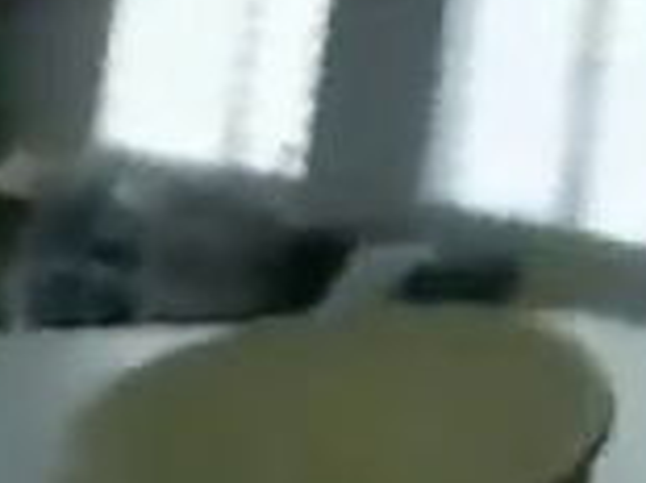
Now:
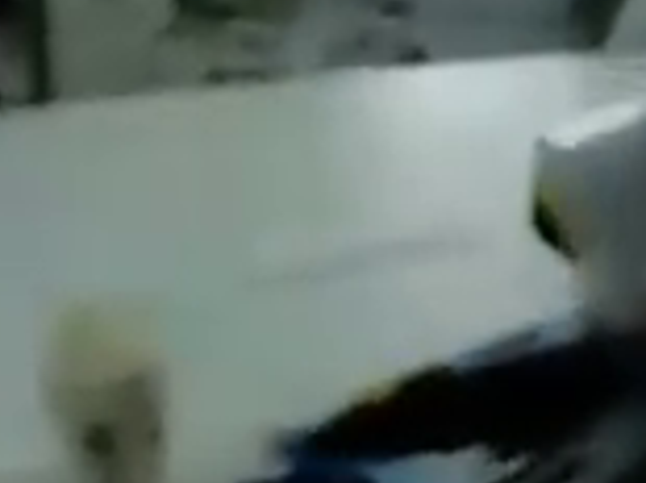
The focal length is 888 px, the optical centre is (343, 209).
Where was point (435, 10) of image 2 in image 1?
[147, 259]
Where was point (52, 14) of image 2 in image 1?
out of view
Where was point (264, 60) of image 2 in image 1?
out of view
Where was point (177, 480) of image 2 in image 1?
out of view
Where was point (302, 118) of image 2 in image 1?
out of view
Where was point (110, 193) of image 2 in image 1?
out of view
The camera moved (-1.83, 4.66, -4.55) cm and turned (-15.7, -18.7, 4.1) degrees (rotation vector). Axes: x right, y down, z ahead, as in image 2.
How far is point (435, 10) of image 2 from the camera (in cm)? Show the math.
Match in image 1: (147, 259)
Lens distortion: small
Without the rotation = (147, 259) rotated by (15.7, 18.7, -4.1) degrees = (436, 15)
Shift in y = 15 − 10 = 5 px, too small to triangulate
Estimated depth ≈ 307.4 cm
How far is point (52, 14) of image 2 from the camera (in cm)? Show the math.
Match in image 1: out of view, so can't triangulate
Estimated depth ≈ 307.1 cm
